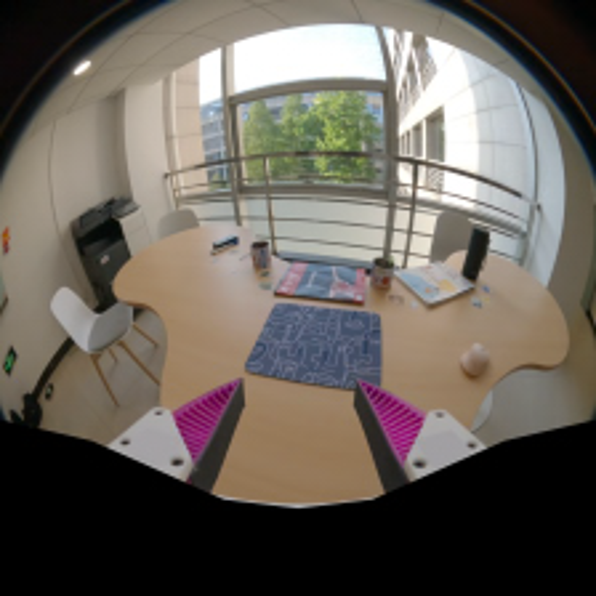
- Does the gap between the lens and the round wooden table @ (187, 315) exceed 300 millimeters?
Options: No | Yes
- Yes
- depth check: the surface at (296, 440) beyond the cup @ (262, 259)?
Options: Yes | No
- No
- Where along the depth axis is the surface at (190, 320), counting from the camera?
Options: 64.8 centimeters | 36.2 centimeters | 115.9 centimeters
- 64.8 centimeters
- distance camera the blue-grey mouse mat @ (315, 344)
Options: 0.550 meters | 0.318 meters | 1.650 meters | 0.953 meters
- 0.550 meters
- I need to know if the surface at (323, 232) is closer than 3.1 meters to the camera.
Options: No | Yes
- Yes
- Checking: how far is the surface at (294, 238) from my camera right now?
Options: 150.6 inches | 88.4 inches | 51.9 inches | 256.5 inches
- 88.4 inches
